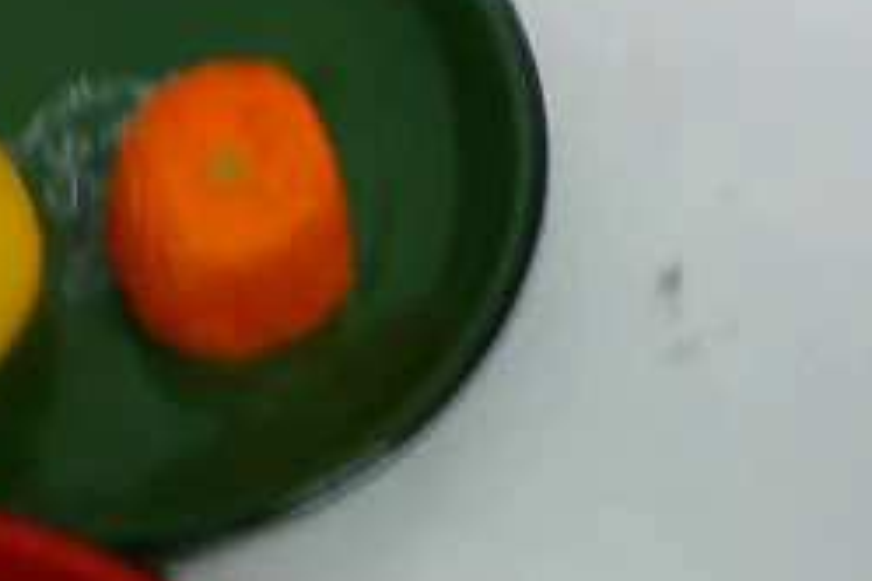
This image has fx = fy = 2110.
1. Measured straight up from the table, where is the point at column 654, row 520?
0.0 centimetres
